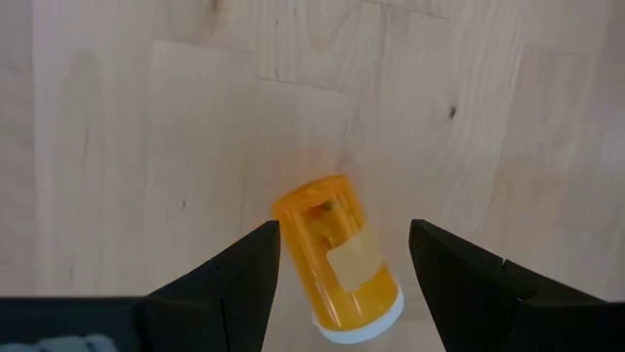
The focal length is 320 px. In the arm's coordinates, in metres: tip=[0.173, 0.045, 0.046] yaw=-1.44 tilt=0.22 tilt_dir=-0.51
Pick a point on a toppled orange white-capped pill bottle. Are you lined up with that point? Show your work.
Toppled orange white-capped pill bottle: at (340, 259)
Where the gripper would land: (329, 208)
Gap right in the picture ≈ 0.004 m
Gap up in the picture ≈ -0.021 m
Picture right, in the arm's axes = (cos(yaw), sin(yaw)) = (cos(-1.44), sin(-1.44)) = (0.130, -0.991)
Picture up, in the arm's axes = (-sin(yaw), cos(yaw)) = (0.991, 0.130)
Move = gap right × picture right + gap up × picture up = 0.004 × (0.130, -0.991) + (-0.021) × (0.991, 0.130) = (-0.020, -0.007) m
Goal = tip + move = (0.173, 0.045) + (-0.020, -0.007) = (0.153, 0.038) m
Length of the move = √((-0.020)² + (-0.007)²) = 0.021 m
Lined up (within 0.02 m)? 0.021 ≥ 0.02, so no
